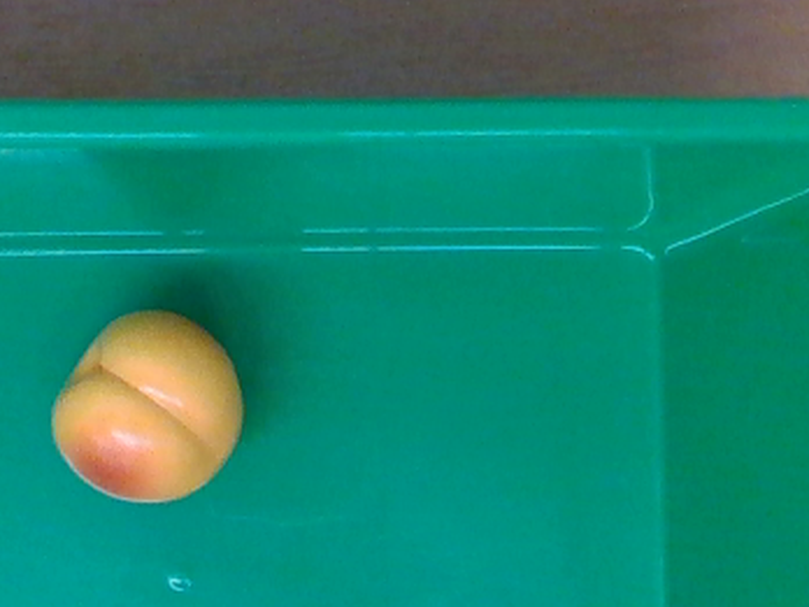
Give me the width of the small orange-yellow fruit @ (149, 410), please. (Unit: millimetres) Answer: 56 millimetres
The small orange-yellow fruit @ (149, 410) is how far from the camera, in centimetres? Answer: 44.6 centimetres
